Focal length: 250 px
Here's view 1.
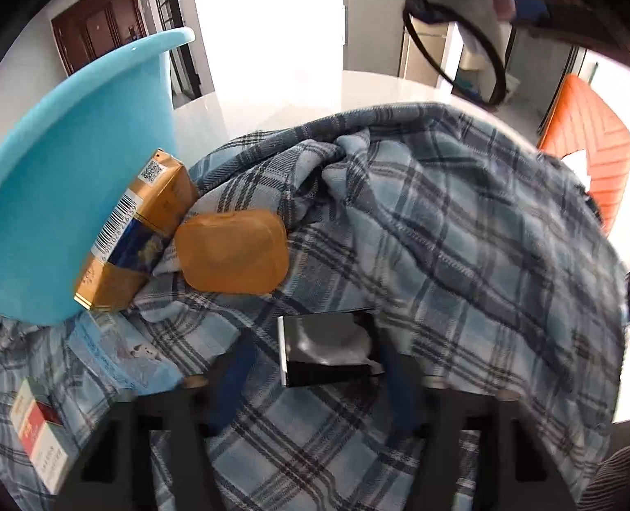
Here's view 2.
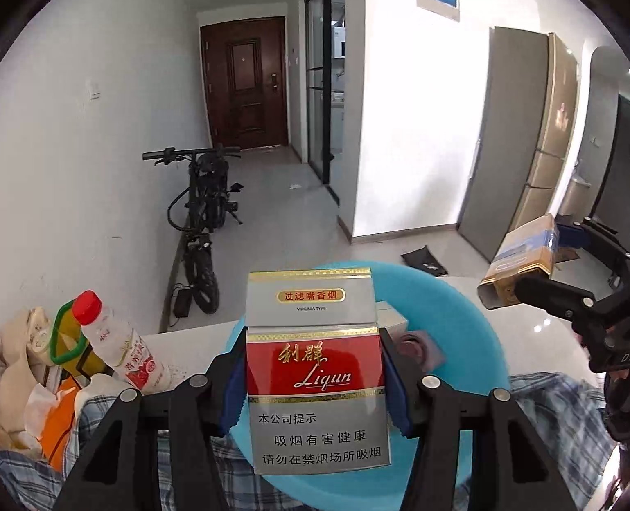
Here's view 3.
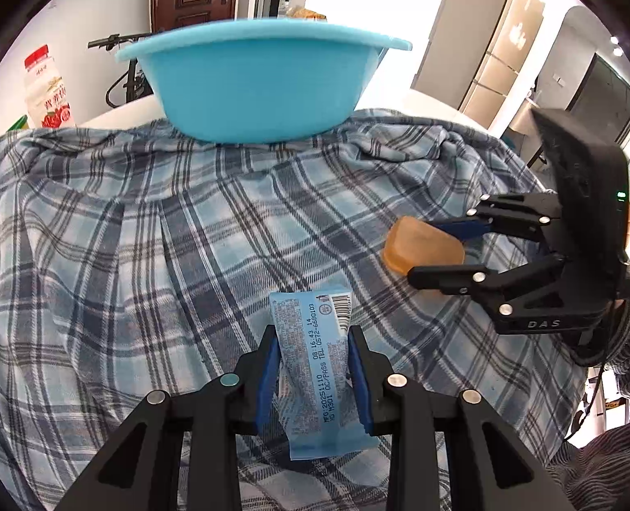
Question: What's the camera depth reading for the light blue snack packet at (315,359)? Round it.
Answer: It's about 10 centimeters away.

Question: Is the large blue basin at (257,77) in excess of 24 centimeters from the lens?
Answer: no

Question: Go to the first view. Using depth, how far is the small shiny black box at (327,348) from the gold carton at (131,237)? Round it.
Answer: Estimated: 10 centimeters.

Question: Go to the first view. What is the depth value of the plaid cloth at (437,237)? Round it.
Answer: About 14 centimeters.

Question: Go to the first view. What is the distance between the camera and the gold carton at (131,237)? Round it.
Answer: I'd estimate 9 centimeters.

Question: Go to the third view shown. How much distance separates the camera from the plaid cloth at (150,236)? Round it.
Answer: The plaid cloth at (150,236) sits about 15 centimeters away.

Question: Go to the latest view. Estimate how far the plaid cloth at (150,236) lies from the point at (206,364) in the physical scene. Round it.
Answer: Roughly 10 centimeters.

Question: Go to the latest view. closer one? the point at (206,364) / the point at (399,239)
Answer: The point at (206,364), I think.

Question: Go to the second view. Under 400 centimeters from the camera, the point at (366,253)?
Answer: yes

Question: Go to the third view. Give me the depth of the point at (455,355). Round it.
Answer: It's 15 centimeters away.

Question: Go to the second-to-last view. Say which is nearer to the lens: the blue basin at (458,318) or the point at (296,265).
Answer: It looks like the blue basin at (458,318) is nearer.

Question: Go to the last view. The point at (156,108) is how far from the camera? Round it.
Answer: 27 centimeters, roughly.

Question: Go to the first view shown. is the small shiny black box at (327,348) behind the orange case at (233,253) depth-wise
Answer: no

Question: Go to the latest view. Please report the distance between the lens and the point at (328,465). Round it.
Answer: Approximately 10 centimeters.

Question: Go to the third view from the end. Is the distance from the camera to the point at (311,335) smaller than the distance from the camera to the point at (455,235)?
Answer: yes

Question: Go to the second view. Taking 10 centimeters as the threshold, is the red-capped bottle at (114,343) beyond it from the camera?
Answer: yes

